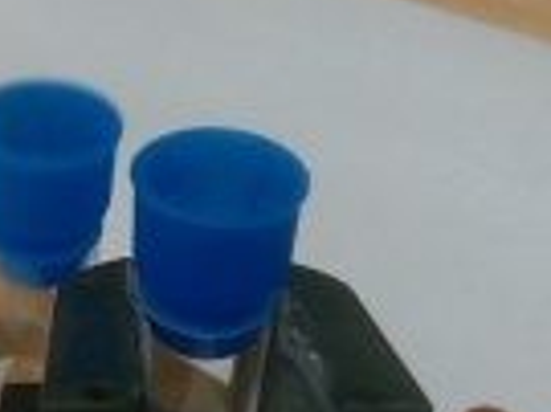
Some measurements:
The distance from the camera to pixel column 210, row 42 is 13.8in.
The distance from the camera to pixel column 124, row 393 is 2.9in.
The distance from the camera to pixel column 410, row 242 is 10.8in.
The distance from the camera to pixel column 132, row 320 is 3.2in.
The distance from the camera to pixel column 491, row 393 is 9.2in.
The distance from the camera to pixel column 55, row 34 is 13.6in.
